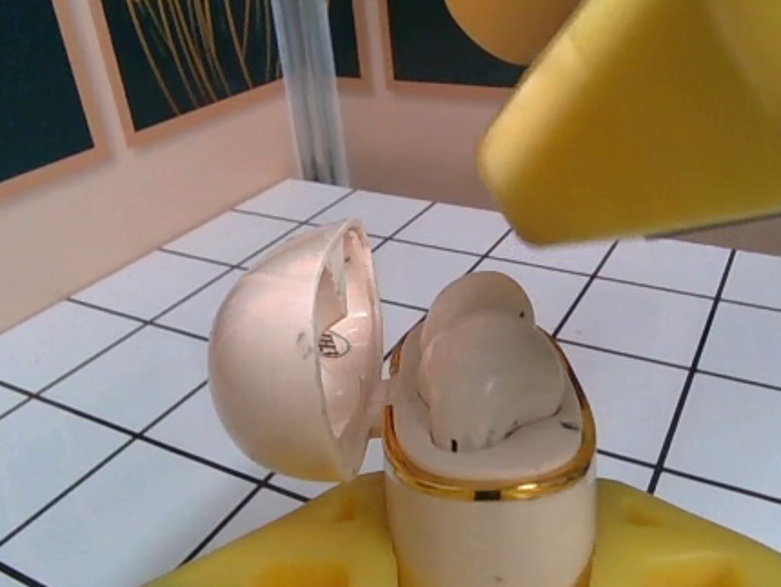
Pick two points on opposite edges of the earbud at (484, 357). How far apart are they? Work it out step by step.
Actual span: about 1.4 cm
Edge pixels: (420, 390), (537, 331)
Span in the image = sqrt((537 - 420)^2 + (390 - 331)^2) = 131 px
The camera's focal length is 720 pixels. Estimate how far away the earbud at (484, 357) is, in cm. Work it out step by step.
Depth = focal length * actual span / span in the image = 720 * 1.4 / 131 = 7.7 cm
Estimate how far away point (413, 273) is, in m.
0.619
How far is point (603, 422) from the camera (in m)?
0.438
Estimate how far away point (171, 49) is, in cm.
66.3
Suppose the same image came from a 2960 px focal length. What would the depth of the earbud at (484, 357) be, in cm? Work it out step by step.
Depth = focal length * actual span / span in the image = 2960 * 1.4 / 131 = 31.6 cm
